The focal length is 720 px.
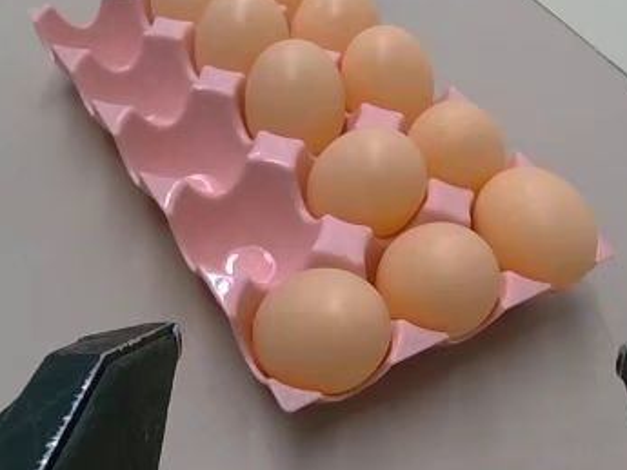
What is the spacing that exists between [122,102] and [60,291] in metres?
0.09

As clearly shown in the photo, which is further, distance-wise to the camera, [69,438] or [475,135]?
[475,135]

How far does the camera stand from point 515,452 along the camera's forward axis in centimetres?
22.0

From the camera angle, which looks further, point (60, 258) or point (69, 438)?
point (60, 258)

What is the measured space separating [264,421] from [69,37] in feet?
0.68

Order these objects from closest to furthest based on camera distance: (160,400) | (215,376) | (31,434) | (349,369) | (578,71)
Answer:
(31,434) < (160,400) < (349,369) < (215,376) < (578,71)

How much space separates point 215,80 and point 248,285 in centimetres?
10.3

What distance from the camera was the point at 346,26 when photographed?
324mm

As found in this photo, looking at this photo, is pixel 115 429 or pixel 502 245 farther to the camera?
pixel 502 245

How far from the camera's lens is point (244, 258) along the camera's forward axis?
0.26 m

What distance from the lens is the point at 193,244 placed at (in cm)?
24.5

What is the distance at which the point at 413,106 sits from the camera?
296 millimetres

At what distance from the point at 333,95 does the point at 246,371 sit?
0.363 ft

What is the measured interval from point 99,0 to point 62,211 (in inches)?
6.48

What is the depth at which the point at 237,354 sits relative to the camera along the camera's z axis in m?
0.24

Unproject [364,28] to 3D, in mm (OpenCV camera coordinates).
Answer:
(23, -91, 328)

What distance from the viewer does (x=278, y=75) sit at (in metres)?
0.28

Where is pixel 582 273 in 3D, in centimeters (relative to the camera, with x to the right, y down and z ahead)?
(9.2, 1.3, 24.2)

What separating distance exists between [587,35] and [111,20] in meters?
0.26

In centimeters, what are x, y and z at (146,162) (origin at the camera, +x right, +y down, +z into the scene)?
(-6.2, -2.6, 27.4)

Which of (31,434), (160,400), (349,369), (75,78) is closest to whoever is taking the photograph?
(31,434)

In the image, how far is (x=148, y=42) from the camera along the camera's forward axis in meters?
0.31

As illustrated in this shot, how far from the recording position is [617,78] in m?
0.39
